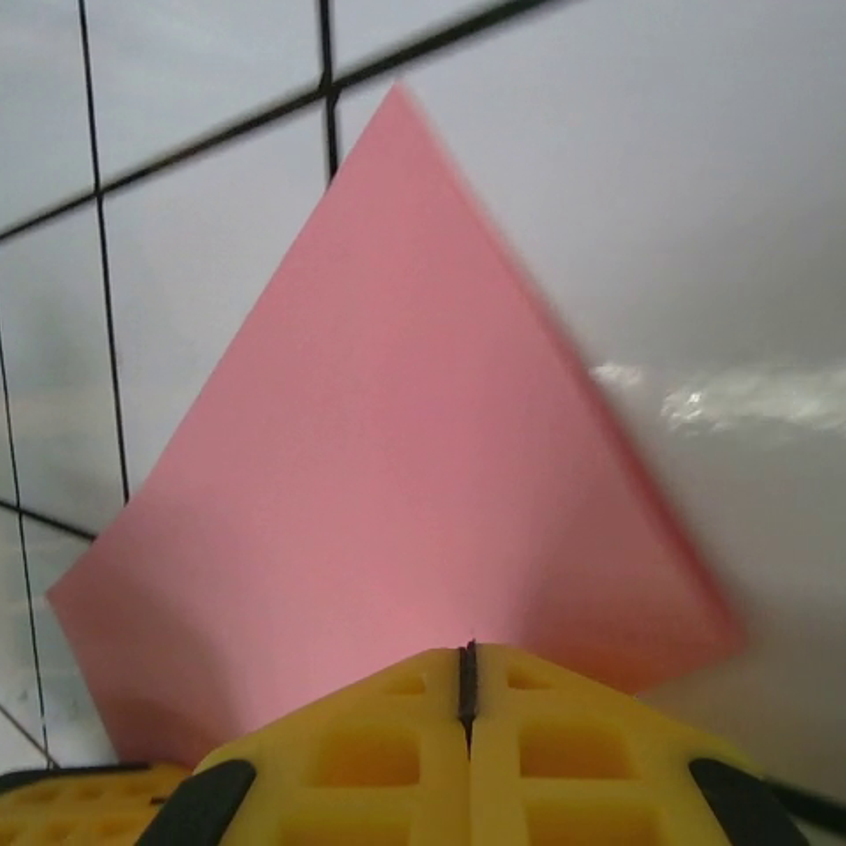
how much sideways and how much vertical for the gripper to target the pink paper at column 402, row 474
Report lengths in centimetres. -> 1.1 cm left / 1.2 cm up.
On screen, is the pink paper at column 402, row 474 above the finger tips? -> Yes.
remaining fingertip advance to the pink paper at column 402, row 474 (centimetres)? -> Approximately 3.5 cm.
